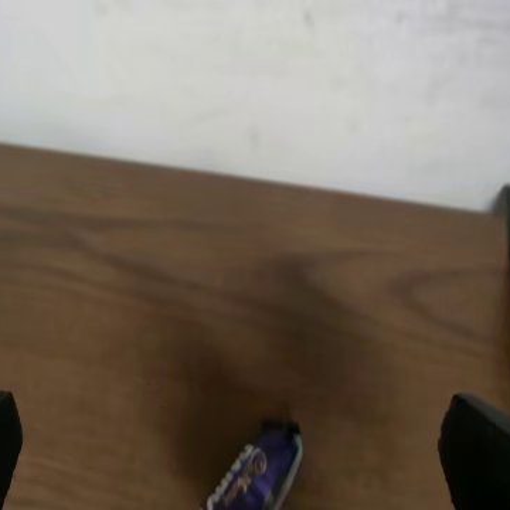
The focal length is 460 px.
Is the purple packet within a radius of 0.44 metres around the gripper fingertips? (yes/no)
Yes.
